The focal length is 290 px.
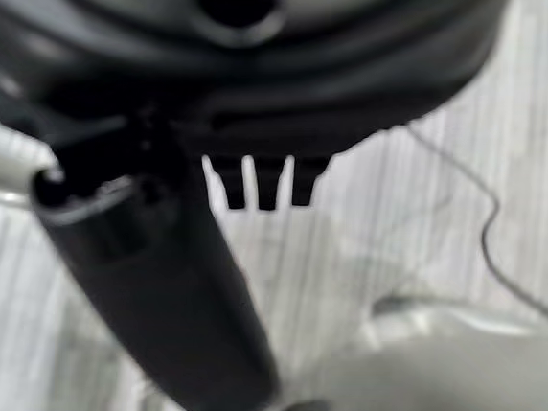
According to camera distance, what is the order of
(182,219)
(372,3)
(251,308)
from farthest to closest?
(251,308)
(182,219)
(372,3)

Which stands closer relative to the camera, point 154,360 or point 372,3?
point 372,3

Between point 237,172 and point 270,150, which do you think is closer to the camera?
point 270,150

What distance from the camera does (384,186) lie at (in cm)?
60.1

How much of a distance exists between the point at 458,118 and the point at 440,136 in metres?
0.052

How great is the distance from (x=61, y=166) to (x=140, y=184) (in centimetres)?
1.6

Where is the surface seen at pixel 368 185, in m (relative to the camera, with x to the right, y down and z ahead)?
(0.194, -0.041, 0.600)

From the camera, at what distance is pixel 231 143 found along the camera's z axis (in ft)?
0.216

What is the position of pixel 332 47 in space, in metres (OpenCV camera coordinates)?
(0.009, -0.023, 0.043)

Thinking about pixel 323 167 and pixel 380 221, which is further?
pixel 380 221

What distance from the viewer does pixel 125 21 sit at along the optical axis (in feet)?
0.131

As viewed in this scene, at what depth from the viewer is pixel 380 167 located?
0.605 m

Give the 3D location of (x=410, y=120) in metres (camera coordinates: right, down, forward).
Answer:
(0.027, -0.017, 0.058)

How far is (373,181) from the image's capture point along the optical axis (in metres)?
0.602

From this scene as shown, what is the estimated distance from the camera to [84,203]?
53mm

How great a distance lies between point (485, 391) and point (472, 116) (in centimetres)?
63.0

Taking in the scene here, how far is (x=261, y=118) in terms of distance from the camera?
0.181 ft

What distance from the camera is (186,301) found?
0.066 metres

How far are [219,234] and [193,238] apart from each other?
0.012 m

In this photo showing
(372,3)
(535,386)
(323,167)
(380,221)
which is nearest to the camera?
(372,3)

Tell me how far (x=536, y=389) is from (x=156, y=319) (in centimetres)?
23.9

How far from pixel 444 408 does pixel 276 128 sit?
0.228 meters

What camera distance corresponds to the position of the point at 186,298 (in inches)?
2.60
